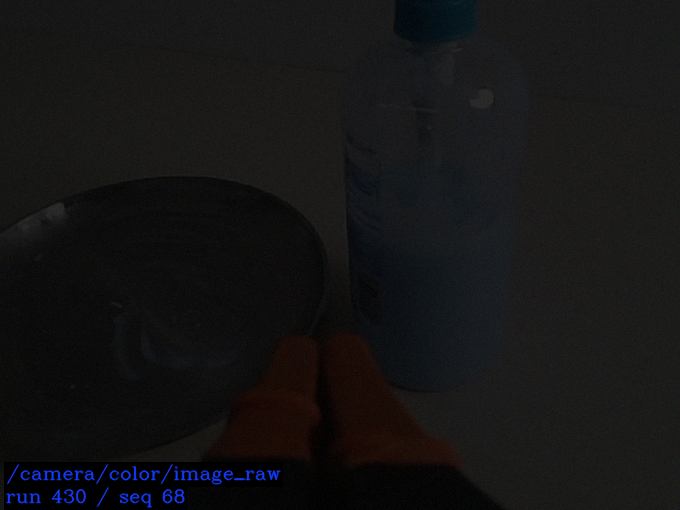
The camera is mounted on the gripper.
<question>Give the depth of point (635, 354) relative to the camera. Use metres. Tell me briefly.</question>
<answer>The range from the camera to point (635, 354) is 0.418 m.</answer>
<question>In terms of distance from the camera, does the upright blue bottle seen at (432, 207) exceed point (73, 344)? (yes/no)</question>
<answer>no</answer>
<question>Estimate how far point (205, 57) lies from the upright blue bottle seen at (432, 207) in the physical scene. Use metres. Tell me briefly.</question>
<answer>The upright blue bottle seen at (432, 207) and point (205, 57) sit about 0.553 m from each other.</answer>
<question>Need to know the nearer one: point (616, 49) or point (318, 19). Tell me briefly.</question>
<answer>Comparing point (616, 49) and point (318, 19), the smaller distance from the camera belongs to point (616, 49).</answer>
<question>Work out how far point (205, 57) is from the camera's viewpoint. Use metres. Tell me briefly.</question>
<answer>From the viewpoint of this photo, point (205, 57) is 0.797 m away.</answer>
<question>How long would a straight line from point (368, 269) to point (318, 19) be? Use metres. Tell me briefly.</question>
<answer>Measured in 3D, the distance from point (368, 269) to point (318, 19) is 0.432 m.</answer>
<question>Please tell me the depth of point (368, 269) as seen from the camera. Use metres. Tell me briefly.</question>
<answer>The camera sees point (368, 269) at a depth of 0.366 m.</answer>
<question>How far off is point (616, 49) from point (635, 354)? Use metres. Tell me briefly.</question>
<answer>Going straight from point (635, 354) to point (616, 49) covers 0.315 m.</answer>
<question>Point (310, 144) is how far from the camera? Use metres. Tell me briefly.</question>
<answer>The estimated depth of point (310, 144) from the camera is 0.627 m.</answer>
